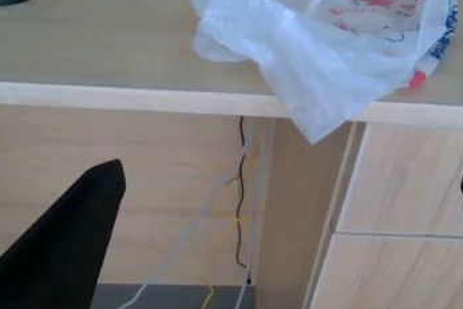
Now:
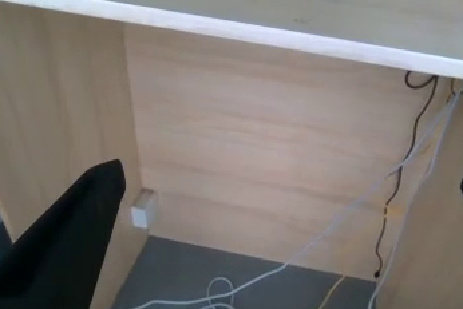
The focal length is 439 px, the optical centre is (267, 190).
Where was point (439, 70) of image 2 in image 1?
[104, 104]
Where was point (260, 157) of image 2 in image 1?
hidden
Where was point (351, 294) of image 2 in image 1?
[227, 307]
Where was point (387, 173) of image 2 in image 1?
[227, 179]
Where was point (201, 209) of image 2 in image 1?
hidden
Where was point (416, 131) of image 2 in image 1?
[245, 133]
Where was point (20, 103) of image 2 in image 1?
out of view
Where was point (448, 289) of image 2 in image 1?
[282, 306]
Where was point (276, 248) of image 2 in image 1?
[141, 271]
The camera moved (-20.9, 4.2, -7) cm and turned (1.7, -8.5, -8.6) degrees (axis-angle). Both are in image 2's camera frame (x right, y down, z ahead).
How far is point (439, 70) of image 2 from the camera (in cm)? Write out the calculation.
Match in image 1: (104, 104)
Lens distortion: small
Without the rotation = (104, 104) rotated by (-1.7, 8.5, 8.6) degrees = (188, 103)
Parallax in x = 188 - 439 = -251 px
Pixels from centre = 188 - 267 = -79 px
Depth = (focal length * move right - pixels from centre * move ahead) / parallax = (439 * (-20.9) - (-79) * (-7)) / (-251) = (-9175.1 - 553) / (-251) = -9728.1 / (-251) = 38.8 cm
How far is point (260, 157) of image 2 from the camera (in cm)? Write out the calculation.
Match in image 1: hidden, so can't triangulate
Depth by eye: about 102.1 cm
